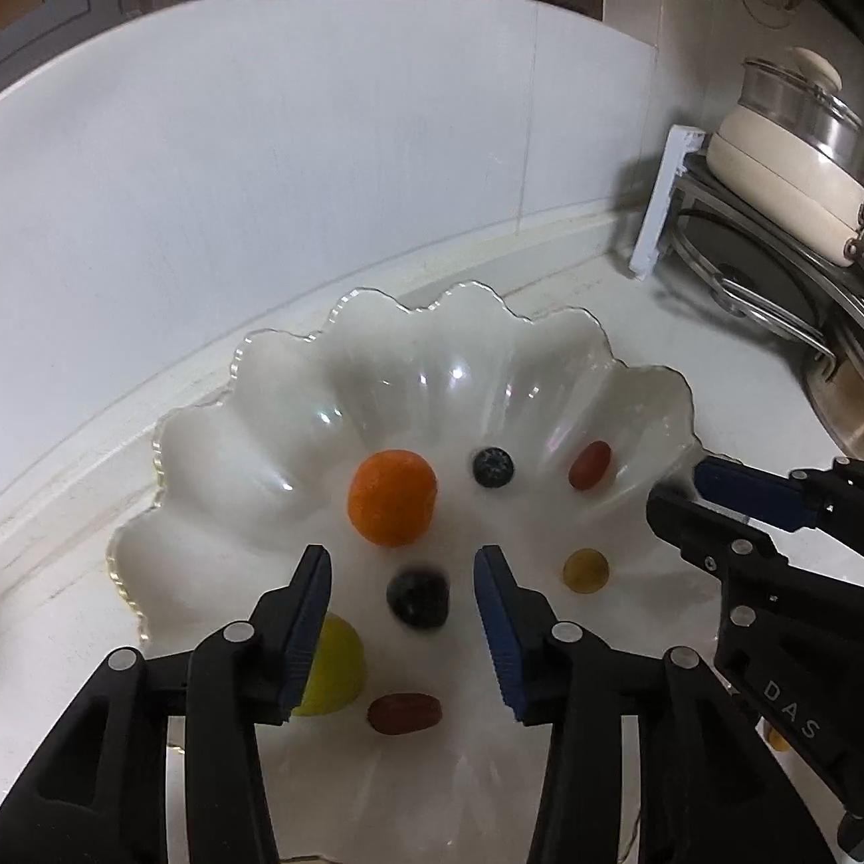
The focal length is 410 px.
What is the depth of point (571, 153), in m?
0.248
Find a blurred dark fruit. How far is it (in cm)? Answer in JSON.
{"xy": [417, 596], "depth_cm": 16.9}
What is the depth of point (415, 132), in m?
0.181
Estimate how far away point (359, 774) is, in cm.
13.2
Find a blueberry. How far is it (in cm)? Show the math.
Pixel: (492, 466)
Edge pixels: (484, 447), (500, 487)
Size in the image = √((500 − 484)² + (487 − 447)²) = 43 px
Real size ≈ 2.3 cm
Depth = focal length × real size ÷ size in the image = 410 × 2.3 ÷ 43 = 21.9 cm
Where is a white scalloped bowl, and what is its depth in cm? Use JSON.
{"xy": [300, 345], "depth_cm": 20.4}
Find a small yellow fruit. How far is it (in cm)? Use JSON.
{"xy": [586, 569], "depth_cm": 17.5}
